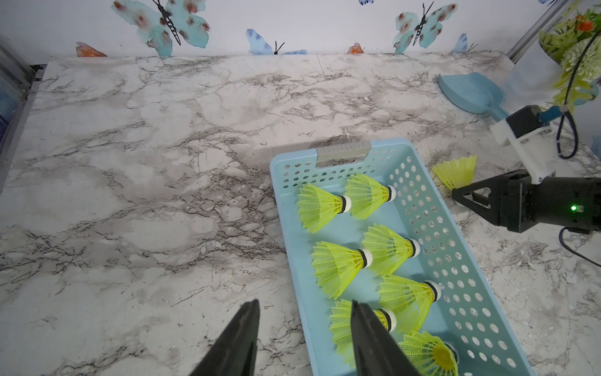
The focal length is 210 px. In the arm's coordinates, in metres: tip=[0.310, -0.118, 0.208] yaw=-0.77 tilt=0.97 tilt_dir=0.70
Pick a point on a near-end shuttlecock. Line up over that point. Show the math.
Near-end shuttlecock: pixel (320, 205)
Going straight down, the gripper lands at: (281, 313)
Offset right in the picture: about 0.046 m
Offset up in the picture: about 0.122 m
Picture right, in the arm's axes = (cos(yaw), sin(yaw)) = (cos(-0.77), sin(-0.77)) = (0.718, -0.696)
Picture up, in the arm's axes = (-sin(yaw), cos(yaw)) = (0.696, 0.718)
Move = offset right * picture right + offset up * picture up = 0.046 * (0.718, -0.696) + 0.122 * (0.696, 0.718) = (0.118, 0.056) m
New position = tip + move = (0.310, -0.118) + (0.118, 0.056) = (0.428, -0.062) m
Distance to move = sqrt(0.118^2 + 0.056^2) = 0.131 m
Lined up to begin with (within 0.02 m)? 0.131 >= 0.02, so no
